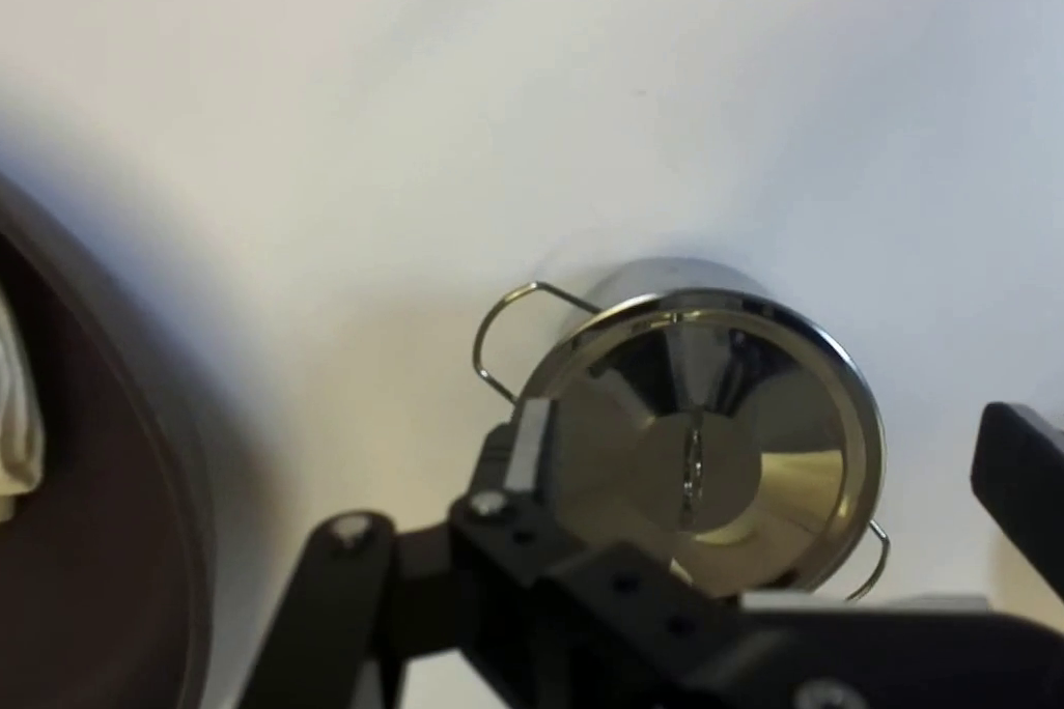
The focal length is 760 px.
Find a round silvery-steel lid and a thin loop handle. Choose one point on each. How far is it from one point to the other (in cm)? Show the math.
Round silvery-steel lid: at (720, 470), depth ≈ 19.4 cm
Thin loop handle: at (535, 286), depth ≈ 25.3 cm
Offset across the image ≈ 7.4 cm
Depth offset = 25.3 - 19.4 = 5.9 cm
Total distance = sqrt(offset across the image^2 + depth offset^2) = sqrt(7.4^2 + 5.9^2) = 9.5 cm
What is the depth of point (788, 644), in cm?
8.1
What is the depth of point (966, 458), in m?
0.269
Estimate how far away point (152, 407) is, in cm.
21.3
